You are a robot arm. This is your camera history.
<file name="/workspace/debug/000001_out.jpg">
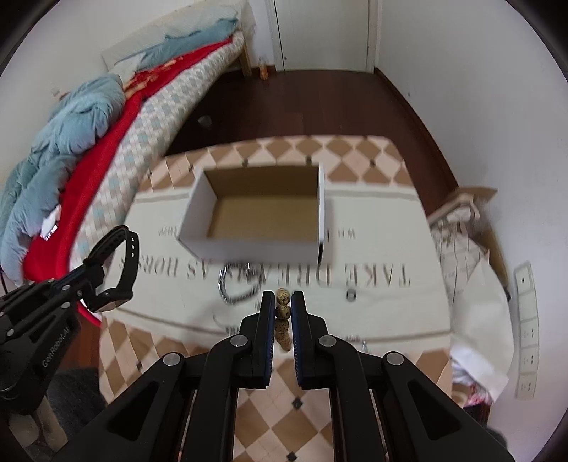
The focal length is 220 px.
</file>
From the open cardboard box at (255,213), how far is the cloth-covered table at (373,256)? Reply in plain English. Around 18.8 cm.
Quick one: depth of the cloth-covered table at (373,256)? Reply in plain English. 29.0 cm, roughly.
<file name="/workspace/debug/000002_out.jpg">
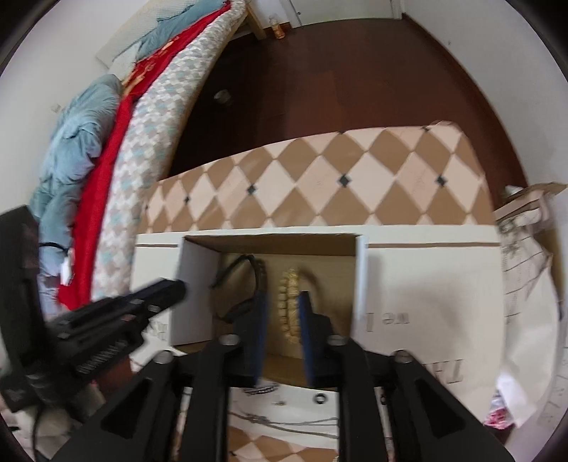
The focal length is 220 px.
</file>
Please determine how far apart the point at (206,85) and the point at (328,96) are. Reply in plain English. I'd say 100.6 cm.
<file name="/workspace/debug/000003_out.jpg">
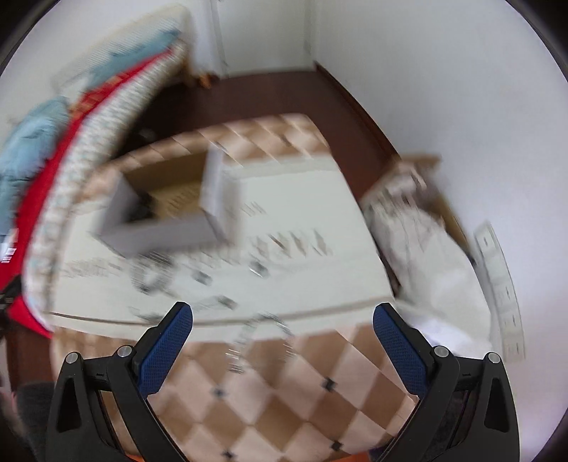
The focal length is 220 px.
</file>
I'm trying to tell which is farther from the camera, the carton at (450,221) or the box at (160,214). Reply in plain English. I'd go with the carton.
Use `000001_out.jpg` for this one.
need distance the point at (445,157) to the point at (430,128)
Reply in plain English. 23.7 cm
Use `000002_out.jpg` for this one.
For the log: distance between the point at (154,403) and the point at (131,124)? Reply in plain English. Looks like 71.7 cm.
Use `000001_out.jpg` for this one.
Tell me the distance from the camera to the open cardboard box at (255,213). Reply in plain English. Approximately 34.0 cm.
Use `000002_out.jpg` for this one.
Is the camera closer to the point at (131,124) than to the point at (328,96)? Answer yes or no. Yes
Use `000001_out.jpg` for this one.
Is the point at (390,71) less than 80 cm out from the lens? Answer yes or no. No
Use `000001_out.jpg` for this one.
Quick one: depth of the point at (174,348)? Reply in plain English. The depth is 25.7 cm.
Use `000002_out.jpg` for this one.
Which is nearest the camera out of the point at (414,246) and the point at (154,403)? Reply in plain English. The point at (154,403) is nearer the lens.
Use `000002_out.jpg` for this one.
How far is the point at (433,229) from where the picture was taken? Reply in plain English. The depth is 19.4 cm.
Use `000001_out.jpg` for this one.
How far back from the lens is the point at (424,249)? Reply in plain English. Estimated at 28.5 cm.
